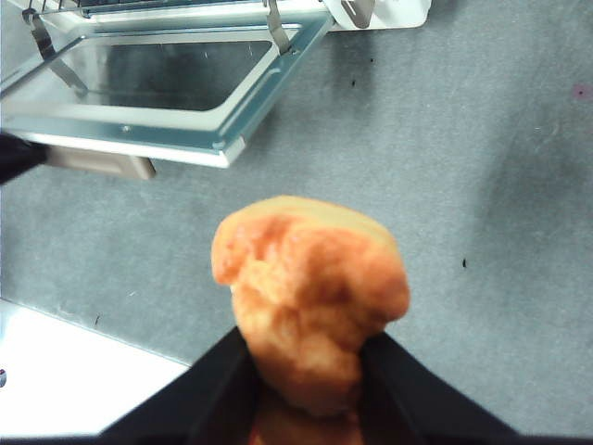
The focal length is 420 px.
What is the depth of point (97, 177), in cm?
44.5
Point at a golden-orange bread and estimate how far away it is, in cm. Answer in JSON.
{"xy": [310, 279], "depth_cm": 8.7}
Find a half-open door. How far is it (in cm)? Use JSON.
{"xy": [186, 130], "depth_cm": 22.8}
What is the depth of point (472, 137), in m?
0.295
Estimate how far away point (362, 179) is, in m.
0.324
